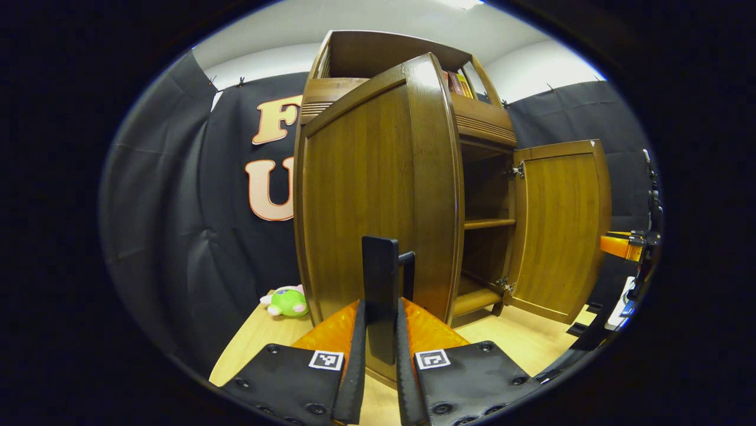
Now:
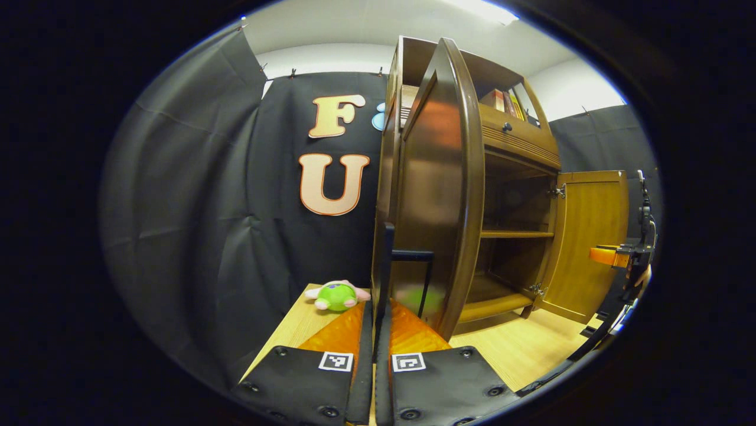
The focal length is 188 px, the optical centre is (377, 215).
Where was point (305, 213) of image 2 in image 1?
[256, 221]
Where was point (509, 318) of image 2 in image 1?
[480, 316]
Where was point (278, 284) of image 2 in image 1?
[244, 293]
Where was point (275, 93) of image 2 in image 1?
[224, 104]
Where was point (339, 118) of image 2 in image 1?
[281, 121]
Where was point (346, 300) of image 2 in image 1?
[295, 305]
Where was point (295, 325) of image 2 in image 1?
[251, 332]
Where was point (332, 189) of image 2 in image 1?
[278, 194]
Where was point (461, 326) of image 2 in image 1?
hidden
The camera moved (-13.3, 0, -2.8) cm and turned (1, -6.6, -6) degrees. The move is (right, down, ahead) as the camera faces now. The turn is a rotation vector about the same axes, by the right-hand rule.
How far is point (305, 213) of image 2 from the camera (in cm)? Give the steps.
In image 1: (256, 221)
Lens distortion: too large to triangulate
Depth ≈ 80.7 cm
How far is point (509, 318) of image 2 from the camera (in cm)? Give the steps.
In image 1: (480, 316)
Lens distortion: too large to triangulate
Depth ≈ 45.0 cm
